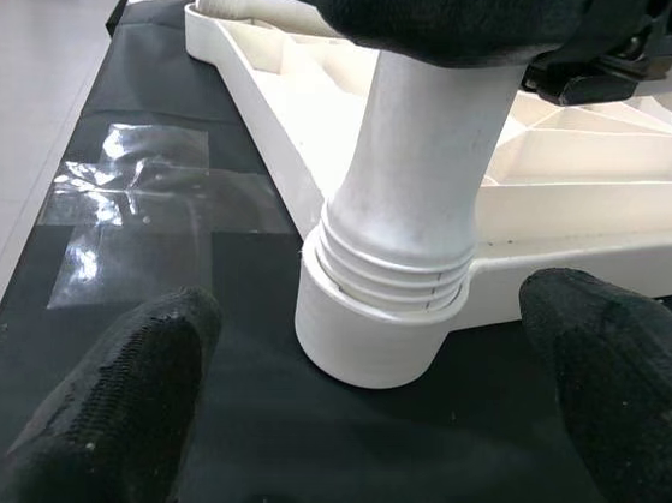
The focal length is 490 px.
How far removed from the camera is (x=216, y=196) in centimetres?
23.4

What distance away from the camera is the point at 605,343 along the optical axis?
73 millimetres

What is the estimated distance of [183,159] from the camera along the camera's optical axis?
25.7cm

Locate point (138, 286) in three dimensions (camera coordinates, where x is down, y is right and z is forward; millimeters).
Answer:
(13, -72, 177)

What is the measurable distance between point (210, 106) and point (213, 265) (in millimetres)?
161

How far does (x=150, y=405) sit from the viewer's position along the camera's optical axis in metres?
0.068

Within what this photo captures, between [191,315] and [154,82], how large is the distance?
0.292m

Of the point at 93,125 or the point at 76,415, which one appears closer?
the point at 76,415

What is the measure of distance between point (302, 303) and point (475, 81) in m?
0.086

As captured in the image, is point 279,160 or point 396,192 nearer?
point 396,192

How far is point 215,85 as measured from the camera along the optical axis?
34.1cm

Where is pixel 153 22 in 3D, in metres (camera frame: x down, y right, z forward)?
(-0.206, -0.164, 0.434)

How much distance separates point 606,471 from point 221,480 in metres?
0.093

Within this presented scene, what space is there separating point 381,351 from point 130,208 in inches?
5.29

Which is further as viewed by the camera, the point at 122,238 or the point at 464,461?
the point at 122,238

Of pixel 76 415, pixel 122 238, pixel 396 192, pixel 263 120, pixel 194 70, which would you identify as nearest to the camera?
pixel 76 415

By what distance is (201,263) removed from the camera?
193mm

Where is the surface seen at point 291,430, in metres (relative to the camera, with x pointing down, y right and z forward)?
(0.053, -0.013, 0.143)

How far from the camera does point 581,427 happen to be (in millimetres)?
78

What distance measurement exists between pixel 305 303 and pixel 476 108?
77mm

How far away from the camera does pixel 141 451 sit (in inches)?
2.53

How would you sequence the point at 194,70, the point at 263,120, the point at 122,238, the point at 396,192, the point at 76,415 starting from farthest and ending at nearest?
the point at 194,70 > the point at 263,120 > the point at 122,238 > the point at 396,192 > the point at 76,415

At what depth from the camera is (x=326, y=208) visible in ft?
0.466
